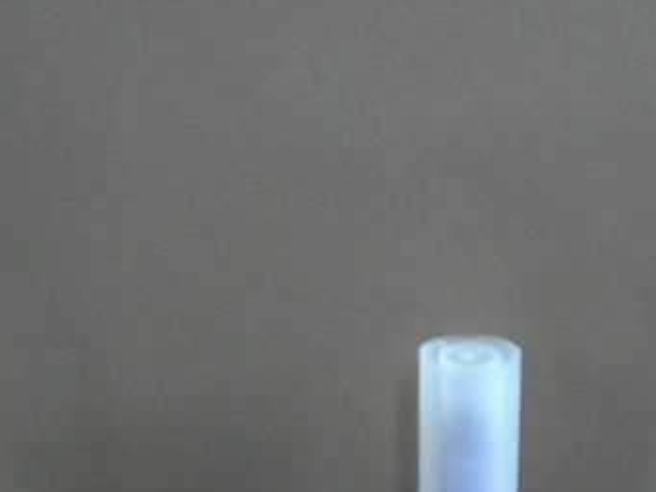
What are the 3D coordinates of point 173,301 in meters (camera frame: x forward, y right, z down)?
(0.157, -0.026, 0.009)

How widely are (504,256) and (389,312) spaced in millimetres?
22

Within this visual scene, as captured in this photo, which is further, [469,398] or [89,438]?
[89,438]

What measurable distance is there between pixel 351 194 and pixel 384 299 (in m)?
0.019

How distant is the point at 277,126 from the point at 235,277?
2.7 cm

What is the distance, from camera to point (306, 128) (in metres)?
0.149

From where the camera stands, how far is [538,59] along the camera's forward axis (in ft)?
0.470

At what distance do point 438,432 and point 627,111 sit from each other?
0.061m

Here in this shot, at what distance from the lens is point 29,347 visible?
0.161 metres

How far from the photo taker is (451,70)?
145 millimetres

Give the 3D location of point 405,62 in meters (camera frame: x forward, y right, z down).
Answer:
(0.145, 0.013, -0.030)

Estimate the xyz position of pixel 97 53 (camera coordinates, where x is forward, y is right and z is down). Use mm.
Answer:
(149, -38, -32)

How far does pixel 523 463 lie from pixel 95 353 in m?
0.077

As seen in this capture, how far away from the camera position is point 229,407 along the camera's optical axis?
0.527 feet

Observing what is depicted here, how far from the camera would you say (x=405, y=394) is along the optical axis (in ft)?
0.517

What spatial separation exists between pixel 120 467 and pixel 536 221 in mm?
85

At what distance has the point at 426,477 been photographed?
0.468ft

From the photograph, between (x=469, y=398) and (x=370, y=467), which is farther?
(x=370, y=467)

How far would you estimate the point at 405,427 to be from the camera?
15.9 centimetres

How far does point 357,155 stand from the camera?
14.9 centimetres
